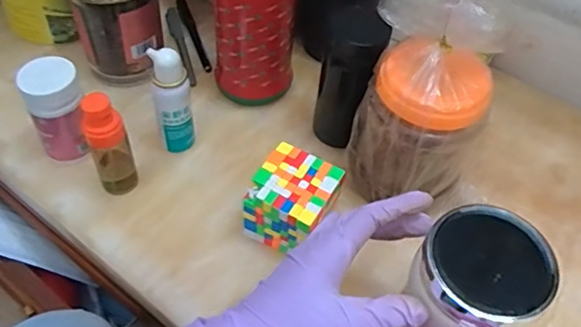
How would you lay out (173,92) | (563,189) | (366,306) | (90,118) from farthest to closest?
(563,189)
(173,92)
(90,118)
(366,306)

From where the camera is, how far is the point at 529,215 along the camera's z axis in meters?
0.524

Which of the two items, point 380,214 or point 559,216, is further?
point 559,216

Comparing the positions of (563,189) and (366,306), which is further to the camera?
(563,189)

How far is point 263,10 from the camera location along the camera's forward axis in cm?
50.1

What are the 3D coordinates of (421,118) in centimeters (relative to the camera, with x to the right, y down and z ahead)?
(9.8, -3.4, 41.9)

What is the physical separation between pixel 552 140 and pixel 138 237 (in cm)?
43.1

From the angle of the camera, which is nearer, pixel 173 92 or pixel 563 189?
pixel 173 92

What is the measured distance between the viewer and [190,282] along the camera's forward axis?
46.2cm

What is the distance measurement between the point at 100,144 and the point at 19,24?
0.268m

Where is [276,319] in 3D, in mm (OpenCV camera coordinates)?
(-9, 94, 339)

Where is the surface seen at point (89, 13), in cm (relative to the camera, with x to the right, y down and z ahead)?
(-19.9, -14.9, 53.8)

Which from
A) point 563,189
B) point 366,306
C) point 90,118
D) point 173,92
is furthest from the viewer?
point 563,189

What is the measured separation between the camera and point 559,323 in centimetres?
45.5

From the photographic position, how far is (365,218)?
0.363 metres

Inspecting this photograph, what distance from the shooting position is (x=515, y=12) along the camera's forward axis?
0.622 metres

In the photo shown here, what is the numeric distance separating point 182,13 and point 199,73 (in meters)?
0.105

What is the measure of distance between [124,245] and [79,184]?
0.272ft

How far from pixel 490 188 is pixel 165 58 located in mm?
329

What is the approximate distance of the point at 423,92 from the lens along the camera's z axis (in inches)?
16.32

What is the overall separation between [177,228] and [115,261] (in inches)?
2.34

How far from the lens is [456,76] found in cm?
41.8

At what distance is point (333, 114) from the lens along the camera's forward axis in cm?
54.2
